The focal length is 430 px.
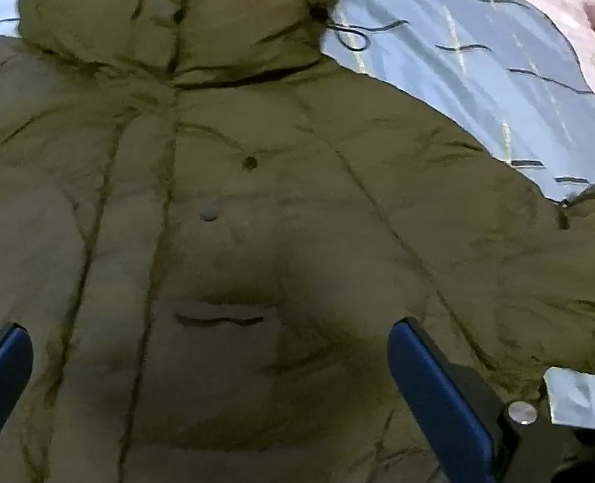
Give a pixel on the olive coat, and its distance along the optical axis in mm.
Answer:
(219, 236), 277 mm

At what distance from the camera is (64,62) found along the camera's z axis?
287 millimetres

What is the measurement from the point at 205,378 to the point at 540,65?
56.3 cm

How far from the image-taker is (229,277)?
26.6 cm

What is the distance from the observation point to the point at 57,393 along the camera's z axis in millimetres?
202

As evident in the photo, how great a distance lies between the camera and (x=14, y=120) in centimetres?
25.6

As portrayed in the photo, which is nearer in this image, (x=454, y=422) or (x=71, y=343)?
(x=454, y=422)

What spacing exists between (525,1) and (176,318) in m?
0.73

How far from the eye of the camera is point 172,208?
0.28 m

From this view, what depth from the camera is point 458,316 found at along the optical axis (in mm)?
280

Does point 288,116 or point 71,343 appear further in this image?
point 288,116

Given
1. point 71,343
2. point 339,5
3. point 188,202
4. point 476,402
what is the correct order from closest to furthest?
point 476,402, point 71,343, point 188,202, point 339,5

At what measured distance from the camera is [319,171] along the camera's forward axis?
12.27 inches

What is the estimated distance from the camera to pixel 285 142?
1.032 feet

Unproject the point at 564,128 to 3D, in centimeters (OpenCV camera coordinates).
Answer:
(33.8, -12.6, 44.1)

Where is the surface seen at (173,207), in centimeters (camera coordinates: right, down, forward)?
(-8.2, -2.2, 27.8)

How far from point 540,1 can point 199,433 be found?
2.718 feet

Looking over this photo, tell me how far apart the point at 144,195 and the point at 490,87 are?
379 mm

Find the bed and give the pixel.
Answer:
[461, 27]
